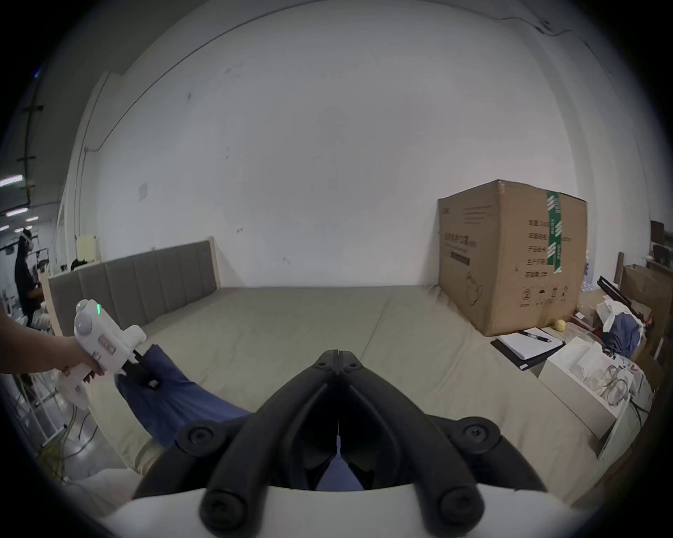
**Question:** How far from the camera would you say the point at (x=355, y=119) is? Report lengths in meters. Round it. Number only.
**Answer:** 0.98

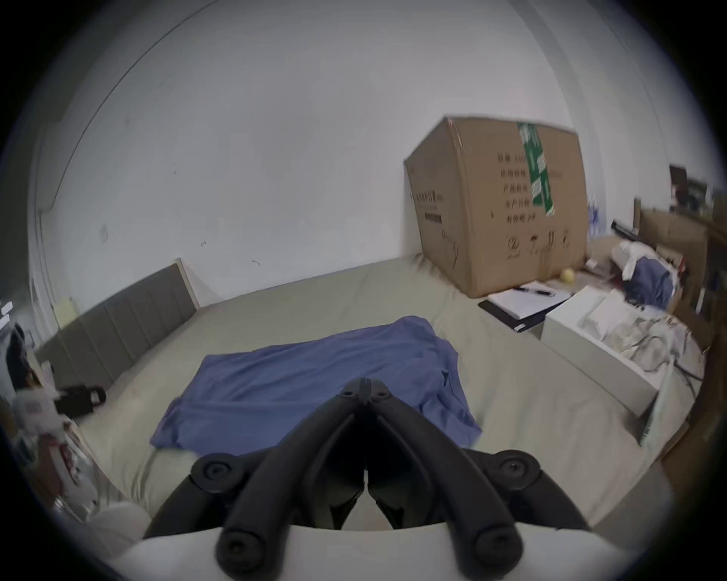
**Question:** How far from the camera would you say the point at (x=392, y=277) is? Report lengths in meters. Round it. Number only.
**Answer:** 0.87

